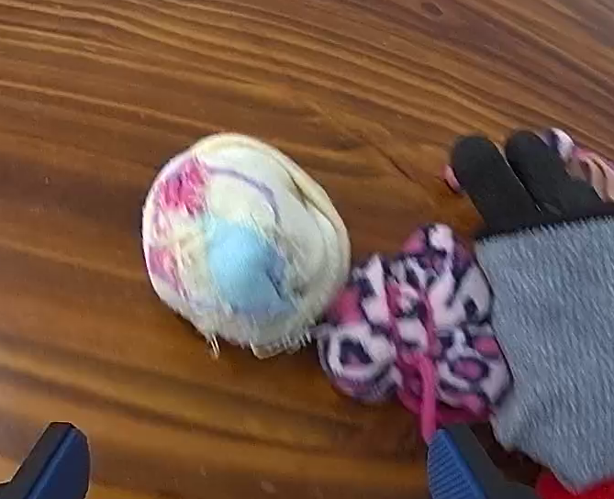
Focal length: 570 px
3D distance between the point at (198, 250) and the point at (456, 384) (inches): 3.5
closer one (the point at (399, 458), the point at (198, 250)): point at (198, 250)
the point at (7, 462) z-depth (inches): 5.7
the point at (175, 379) observed depth (inches): 6.9
the point at (6, 446) depth from viewpoint (inches): 5.8
the point at (130, 120) camera depth (inches): 8.4
the point at (456, 384) depth from viewpoint (inches): 6.7
